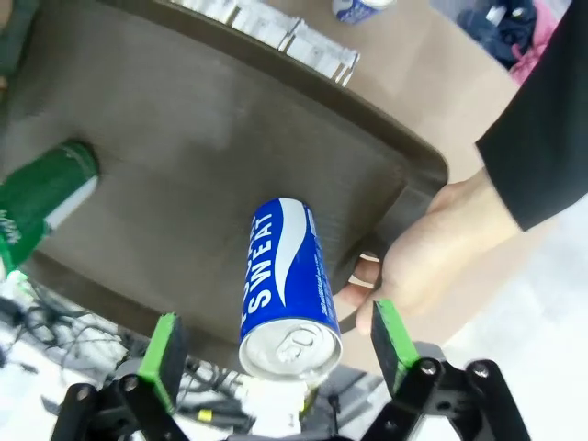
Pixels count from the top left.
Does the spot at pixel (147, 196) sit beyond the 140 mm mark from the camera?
yes

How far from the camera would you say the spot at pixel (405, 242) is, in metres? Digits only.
0.227

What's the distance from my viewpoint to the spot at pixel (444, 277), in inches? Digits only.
8.9

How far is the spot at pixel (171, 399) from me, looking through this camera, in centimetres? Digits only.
10.0

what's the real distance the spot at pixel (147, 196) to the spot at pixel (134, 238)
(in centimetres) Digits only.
4.7

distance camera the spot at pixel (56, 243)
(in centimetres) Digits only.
27.8

